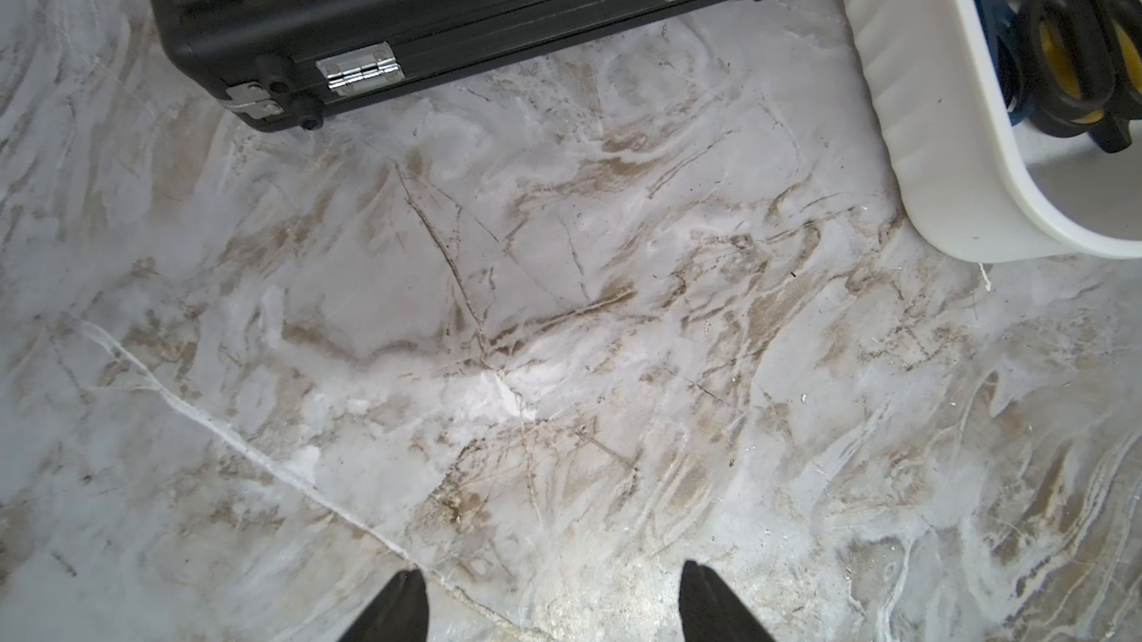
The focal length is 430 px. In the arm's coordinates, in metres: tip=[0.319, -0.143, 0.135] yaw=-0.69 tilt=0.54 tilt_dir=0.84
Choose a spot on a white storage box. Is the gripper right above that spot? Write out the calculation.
White storage box: pixel (1007, 193)
Where the gripper would land: (551, 465)
Gap right in the image ≈ 0.168 m
Gap up in the image ≈ 0.104 m
Image right, in the arm's axes = (cos(yaw), sin(yaw)) = (cos(-0.69), sin(-0.69)) = (0.771, -0.637)
Image up, in the arm's axes = (-sin(yaw), cos(yaw)) = (0.637, 0.771)
Move = gap right × image right + gap up × image up = 0.168 × (0.771, -0.637) + 0.104 × (0.637, 0.771) = (0.196, -0.027) m
New position = tip + move = (0.319, -0.143) + (0.196, -0.027) = (0.515, -0.170) m
Distance to move = √(0.196² + (-0.027)²) = 0.198 m
Lined up (within 0.02 m)? 0.198 ≥ 0.02, so no
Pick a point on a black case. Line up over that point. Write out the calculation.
Black case: pixel (307, 29)
Where the gripper would land: (551, 465)
Gap right in the image ≈ -0.095 m
Gap up in the image ≈ 0.169 m
Image right, in the arm's axes = (cos(yaw), sin(yaw)) = (cos(-0.69), sin(-0.69)) = (0.771, -0.637)
Image up, in the arm's axes = (-sin(yaw), cos(yaw)) = (0.637, 0.771)
Move = gap right × image right + gap up × image up = -0.095 × (0.771, -0.637) + 0.169 × (0.637, 0.771) = (0.034, 0.191) m
New position = tip + move = (0.319, -0.143) + (0.034, 0.191) = (0.353, 0.048) m
Distance to move = √(0.034² + 0.191²) = 0.194 m
Lined up before the move (within 0.02 m)? 0.194 ≥ 0.02, so no
